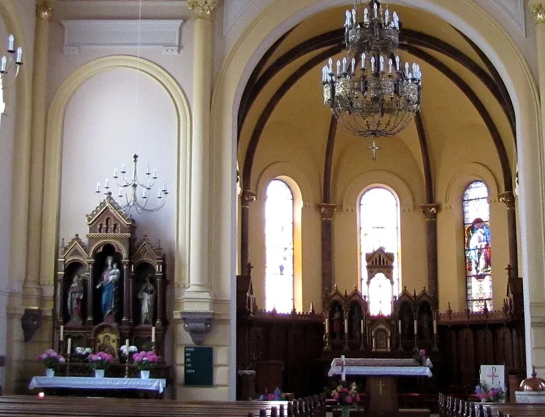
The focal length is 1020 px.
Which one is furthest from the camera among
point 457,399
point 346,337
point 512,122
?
point 346,337

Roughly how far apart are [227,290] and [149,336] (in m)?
1.49

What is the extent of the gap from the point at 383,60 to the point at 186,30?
5.87m

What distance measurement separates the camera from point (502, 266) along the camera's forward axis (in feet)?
85.0

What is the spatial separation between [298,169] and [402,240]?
11.3 feet

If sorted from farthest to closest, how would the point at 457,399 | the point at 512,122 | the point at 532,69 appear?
the point at 512,122
the point at 532,69
the point at 457,399

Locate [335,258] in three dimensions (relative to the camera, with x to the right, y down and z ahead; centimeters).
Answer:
(173, 135, 2782)

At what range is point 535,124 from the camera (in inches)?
681

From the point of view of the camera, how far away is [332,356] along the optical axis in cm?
2489

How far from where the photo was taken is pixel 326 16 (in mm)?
22341

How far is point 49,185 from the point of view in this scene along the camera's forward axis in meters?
17.7

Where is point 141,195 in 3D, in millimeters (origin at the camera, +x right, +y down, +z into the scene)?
(-2196, -238, 17592)

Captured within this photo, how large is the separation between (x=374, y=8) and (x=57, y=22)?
7.57 metres

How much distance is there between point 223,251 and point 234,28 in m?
3.93

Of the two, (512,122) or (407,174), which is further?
(407,174)

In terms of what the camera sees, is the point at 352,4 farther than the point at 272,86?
No

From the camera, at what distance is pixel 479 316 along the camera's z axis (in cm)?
2477

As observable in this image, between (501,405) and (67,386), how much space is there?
21.6ft

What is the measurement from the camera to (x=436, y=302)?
26.4 metres

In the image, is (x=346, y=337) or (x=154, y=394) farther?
(x=346, y=337)

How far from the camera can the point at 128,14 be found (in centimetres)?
1804

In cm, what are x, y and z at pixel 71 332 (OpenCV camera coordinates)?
(-317, 195, 1684)

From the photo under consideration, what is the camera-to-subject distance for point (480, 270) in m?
26.5
